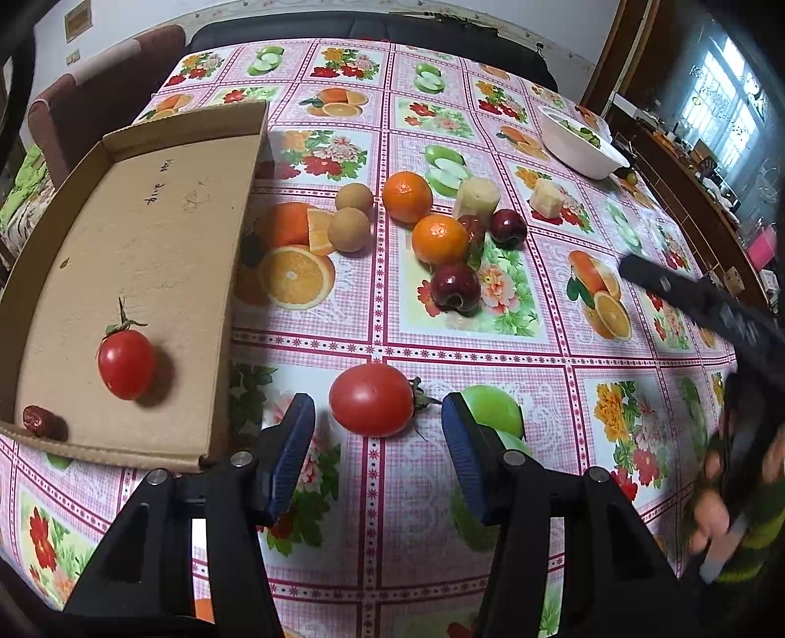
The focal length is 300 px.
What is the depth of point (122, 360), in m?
0.100
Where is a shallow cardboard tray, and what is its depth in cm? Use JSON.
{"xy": [162, 211], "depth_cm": 17.7}
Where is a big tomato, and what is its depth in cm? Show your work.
Pixel: (372, 399)
Endpoints: (328, 393), (414, 405)
Size in the image = sqrt((414 - 328)^2 + (405 - 393)^2) = 87 px
Real size: about 3.6 cm
Depth = focal length * real size / size in the image = 300 * 3.6 / 87 = 12.4 cm
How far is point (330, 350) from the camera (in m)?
0.153
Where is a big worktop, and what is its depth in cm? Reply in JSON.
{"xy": [491, 344], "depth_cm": 16.7}
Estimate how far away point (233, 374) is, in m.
0.138
